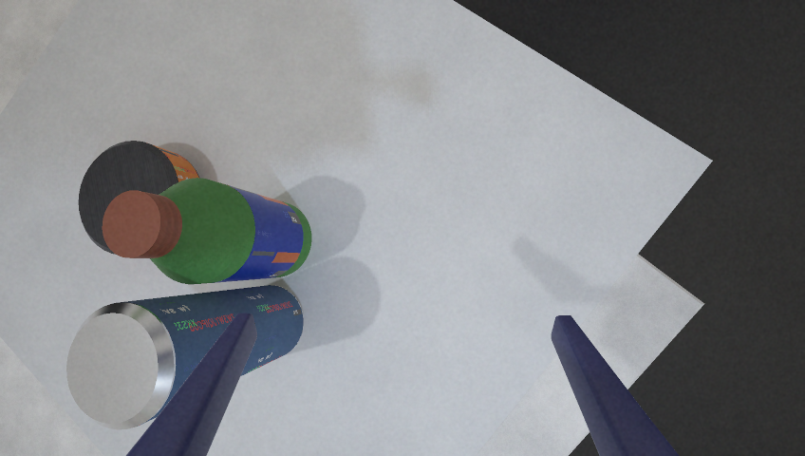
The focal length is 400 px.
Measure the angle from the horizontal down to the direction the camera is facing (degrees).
78°.
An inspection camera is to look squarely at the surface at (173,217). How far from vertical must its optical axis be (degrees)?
90°.
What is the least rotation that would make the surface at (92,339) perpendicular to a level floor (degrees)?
90°.
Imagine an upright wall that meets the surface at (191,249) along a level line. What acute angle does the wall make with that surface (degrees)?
31°.
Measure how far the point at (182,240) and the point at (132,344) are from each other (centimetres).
4.9 centimetres.
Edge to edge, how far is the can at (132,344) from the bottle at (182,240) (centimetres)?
0.5 centimetres.
